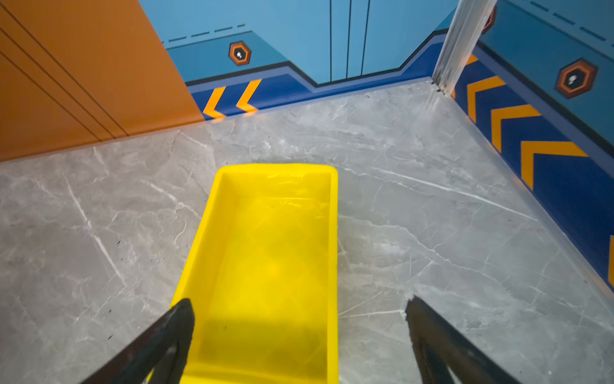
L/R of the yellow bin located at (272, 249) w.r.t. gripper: left
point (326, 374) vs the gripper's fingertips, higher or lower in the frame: lower
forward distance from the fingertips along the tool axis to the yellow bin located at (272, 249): 0.19 m
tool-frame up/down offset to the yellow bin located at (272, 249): down 0.13 m
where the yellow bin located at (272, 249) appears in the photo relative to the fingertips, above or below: above
